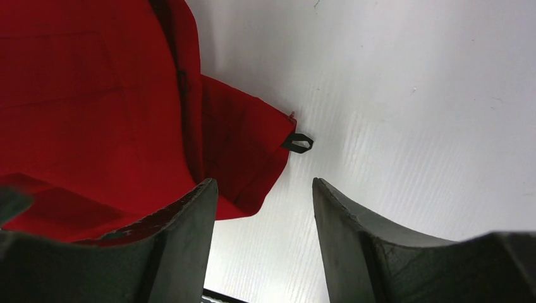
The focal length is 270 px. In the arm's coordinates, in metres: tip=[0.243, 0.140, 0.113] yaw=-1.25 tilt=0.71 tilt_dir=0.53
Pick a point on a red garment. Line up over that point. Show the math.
Red garment: pixel (99, 118)
Going straight down, the gripper lands at: (283, 150)
Offset right in the image ≈ -0.131 m
Offset up in the image ≈ 0.031 m
Image right, in the arm's axes = (cos(yaw), sin(yaw)) = (cos(-1.25), sin(-1.25)) = (0.315, -0.949)
Image up, in the arm's axes = (-sin(yaw), cos(yaw)) = (0.949, 0.315)
Move = offset right × image right + offset up × image up = -0.131 × (0.315, -0.949) + 0.031 × (0.949, 0.315) = (-0.012, 0.134) m
New position = tip + move = (0.243, 0.140) + (-0.012, 0.134) = (0.231, 0.274) m
Length of the move = √((-0.012)² + 0.134²) = 0.135 m
Lined up already (within 0.02 m)? 0.135 ≥ 0.02, so no
